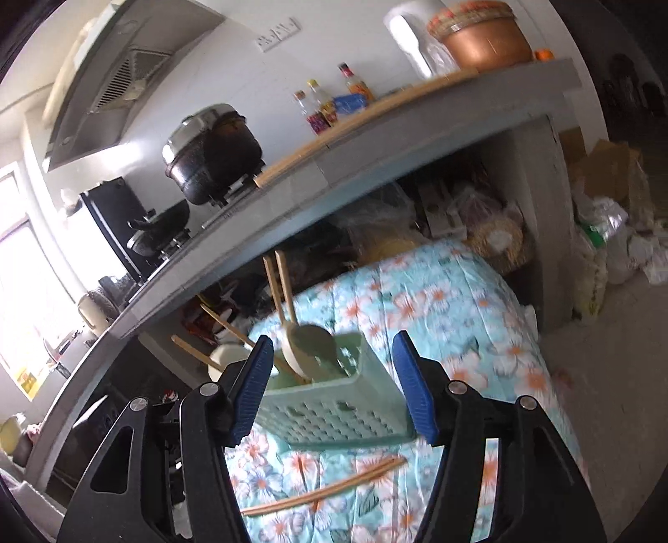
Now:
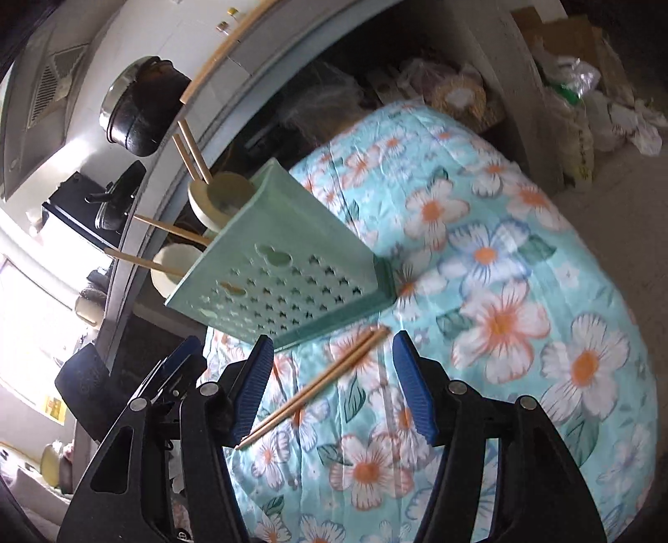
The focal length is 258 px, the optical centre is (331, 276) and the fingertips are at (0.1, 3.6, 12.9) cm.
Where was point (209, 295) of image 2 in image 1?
[270, 409]
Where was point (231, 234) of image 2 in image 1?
[319, 388]
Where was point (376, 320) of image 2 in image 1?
[397, 451]
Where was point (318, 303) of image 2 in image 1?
[357, 432]
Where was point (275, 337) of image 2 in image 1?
[307, 441]
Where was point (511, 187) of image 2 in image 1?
[523, 369]
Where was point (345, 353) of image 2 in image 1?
[367, 469]
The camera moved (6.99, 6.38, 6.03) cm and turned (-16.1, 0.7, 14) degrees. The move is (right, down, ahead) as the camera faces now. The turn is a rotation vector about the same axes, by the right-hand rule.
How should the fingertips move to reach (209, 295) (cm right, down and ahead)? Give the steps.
In image 1: (270, 409)
Lens distortion: too large to triangulate
Depth by eye ≈ 21.6 cm
Right of the camera ≈ -11.1 cm
Down from the camera ≈ 1.8 cm
Offset = (right, down, depth) - fingertips = (-11.1, 1.8, 21.6) - (0.1, 3.6, 12.9) = (-11.2, -1.8, 8.7) cm
Between the fingers? no
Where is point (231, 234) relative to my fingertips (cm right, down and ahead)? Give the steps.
In image 1: (319, 388)
Lens distortion: too large to triangulate
Depth by eye ≈ 15.9 cm
Right of the camera ≈ -6.6 cm
Down from the camera ≈ -2.8 cm
Offset = (right, down, depth) - fingertips = (-6.6, -2.8, 15.9) - (0.1, 3.6, 12.9) = (-6.7, -6.4, 3.0) cm
Between the fingers? no
